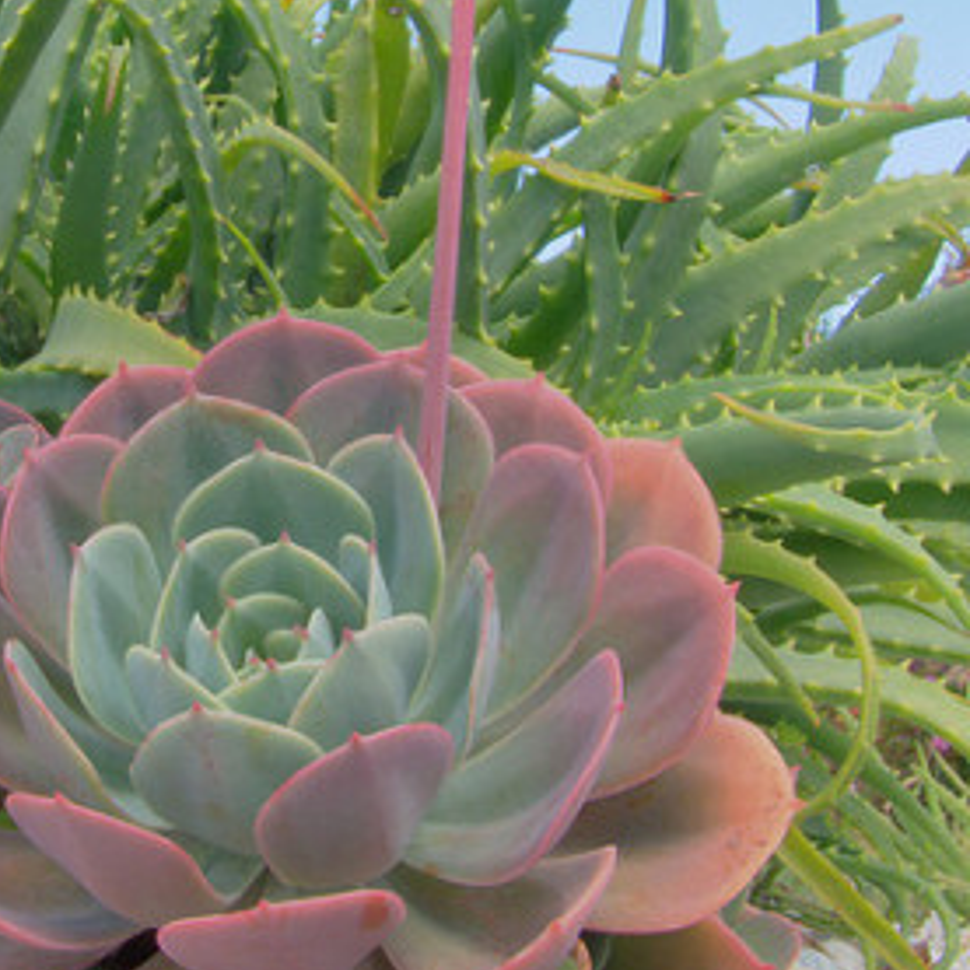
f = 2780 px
Along the viewing direction, how far away is the pale green succulent leaf located at x=523, y=782? [metres] Answer in a sentence. -> Its depth is about 0.825 m.
How much is the distance from the pale green succulent leaf located at x=523, y=782 to the echeveria rosette located at x=330, y=723? [metres] Tell me briefly. -> Around 0.063 m, point to point.
